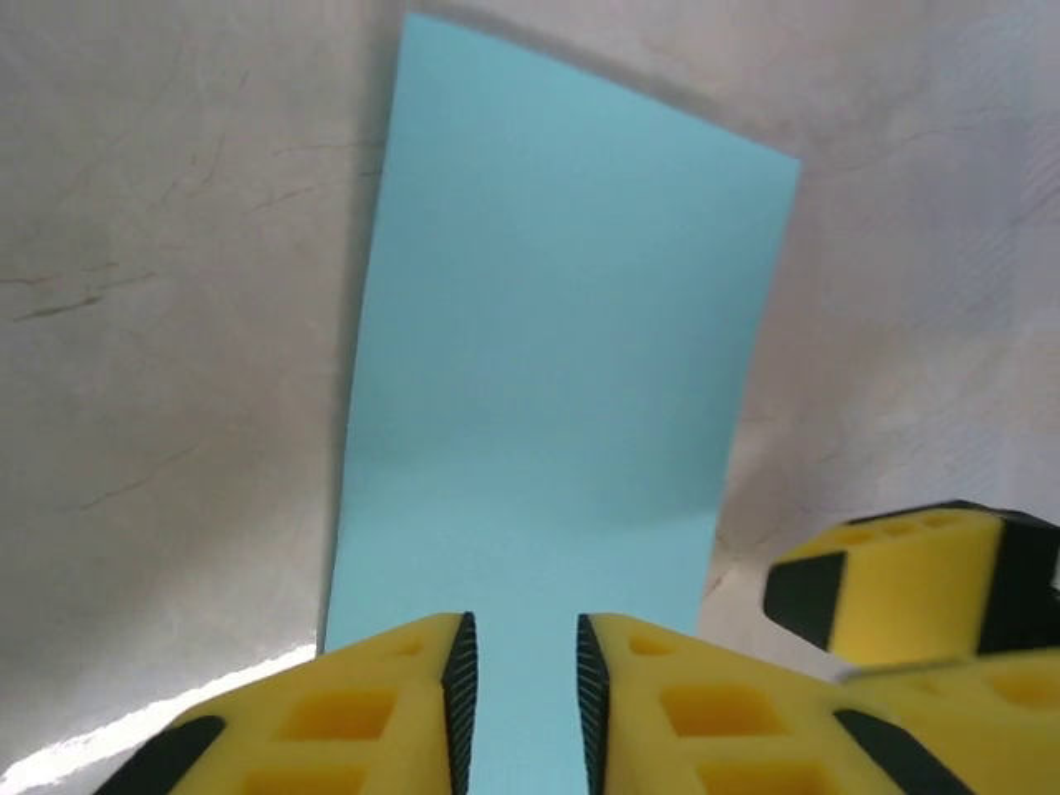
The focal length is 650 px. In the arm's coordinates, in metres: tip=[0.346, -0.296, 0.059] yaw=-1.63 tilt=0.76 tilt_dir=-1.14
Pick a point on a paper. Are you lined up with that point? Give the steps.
Paper: pixel (549, 332)
Spot straight below the gripper: (387, 565)
Offset right in the picture ≈ 0.039 m
Offset up in the picture ≈ 0.043 m
Picture right, in the arm's axes = (cos(yaw), sin(yaw)) = (cos(-1.63), sin(-1.63)) = (-0.059, -0.998)
Picture up, in the arm's axes = (-sin(yaw), cos(yaw)) = (0.998, -0.059)
Move = offset right × picture right + offset up × picture up = 0.039 × (-0.059, -0.998) + 0.043 × (0.998, -0.059) = (0.041, -0.041) m
New position = tip + move = (0.346, -0.296) + (0.041, -0.041) = (0.387, -0.337) m
Distance to move = √(0.041² + (-0.041)²) = 0.058 m
Lined up (within 0.02 m)? 0.058 ≥ 0.02, so no
